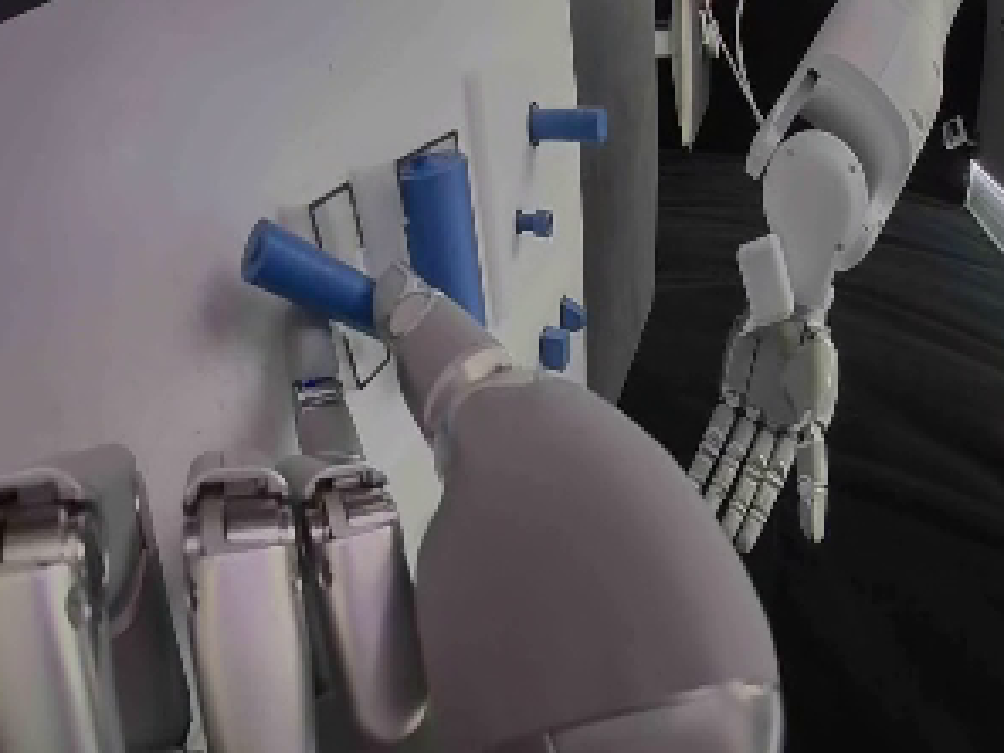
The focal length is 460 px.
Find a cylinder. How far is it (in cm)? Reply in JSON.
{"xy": [435, 195], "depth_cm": 15.1}
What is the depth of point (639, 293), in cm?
62.8
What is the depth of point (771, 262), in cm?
25.4
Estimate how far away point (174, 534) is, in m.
0.118
